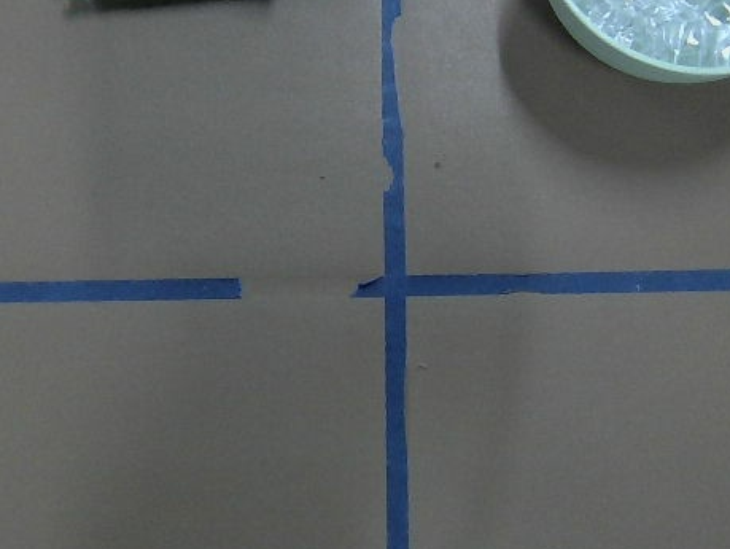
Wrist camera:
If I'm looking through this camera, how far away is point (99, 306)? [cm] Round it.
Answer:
34
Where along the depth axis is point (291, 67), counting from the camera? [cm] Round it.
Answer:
35
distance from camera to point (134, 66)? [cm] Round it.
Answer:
36
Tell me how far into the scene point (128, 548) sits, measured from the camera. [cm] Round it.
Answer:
33
